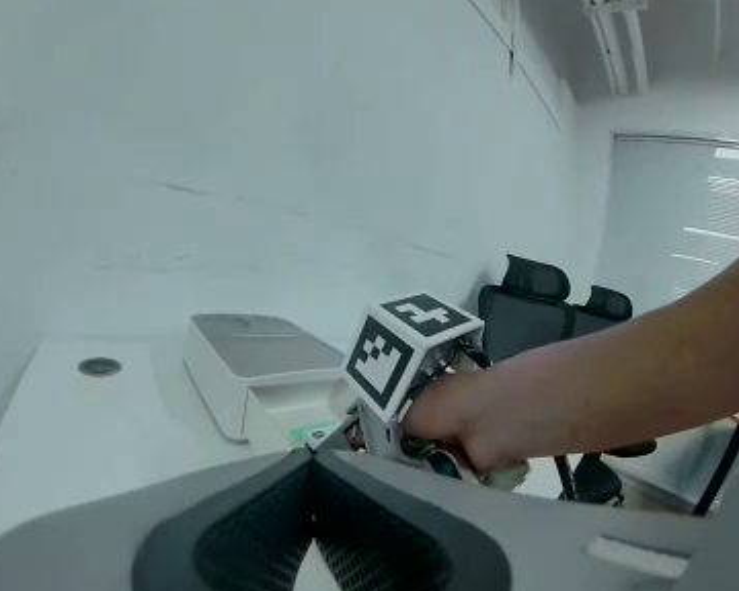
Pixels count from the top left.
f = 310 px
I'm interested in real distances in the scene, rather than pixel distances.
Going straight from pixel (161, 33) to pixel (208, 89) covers 5.9 in.
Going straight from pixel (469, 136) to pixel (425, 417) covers 47.7 in.
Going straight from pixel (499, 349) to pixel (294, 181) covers 40.1 in.
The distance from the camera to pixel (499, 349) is 48.7 in.
